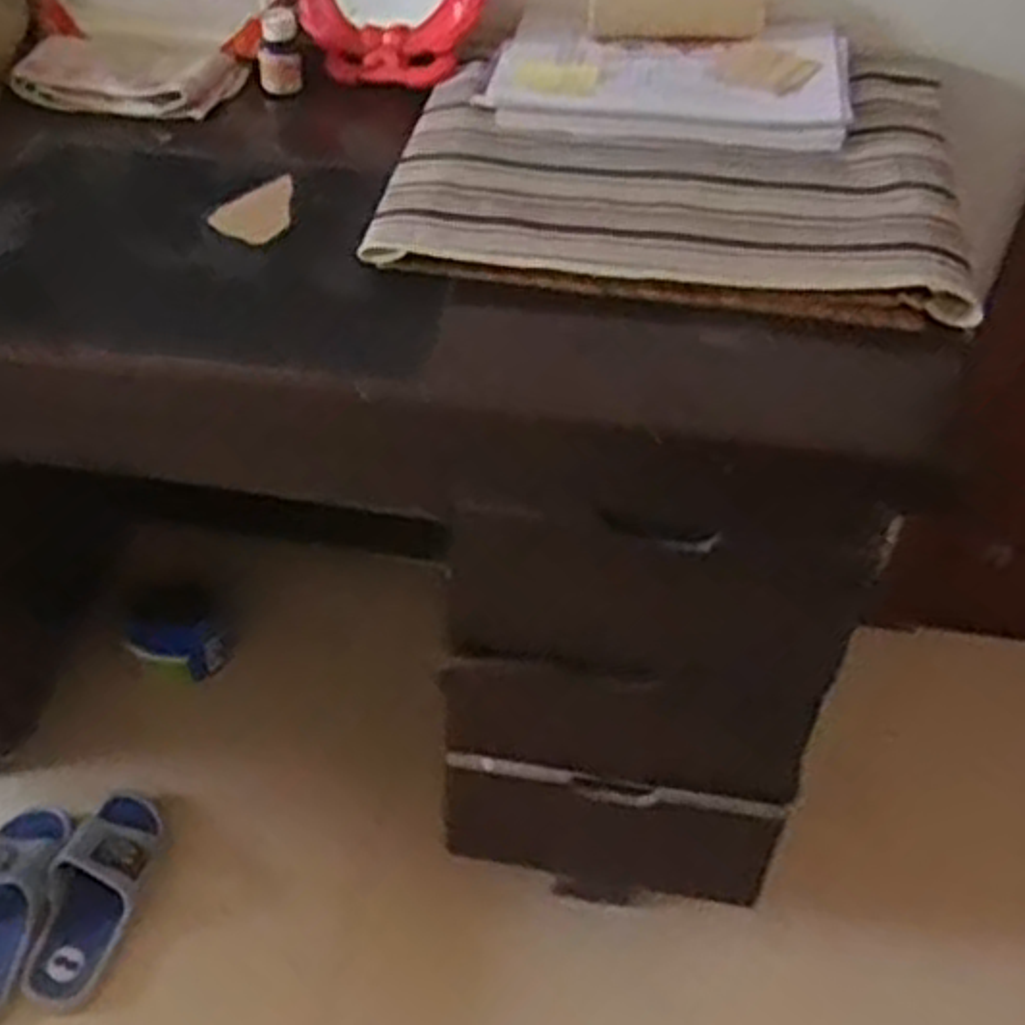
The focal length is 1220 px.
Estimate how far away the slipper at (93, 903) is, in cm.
139.8
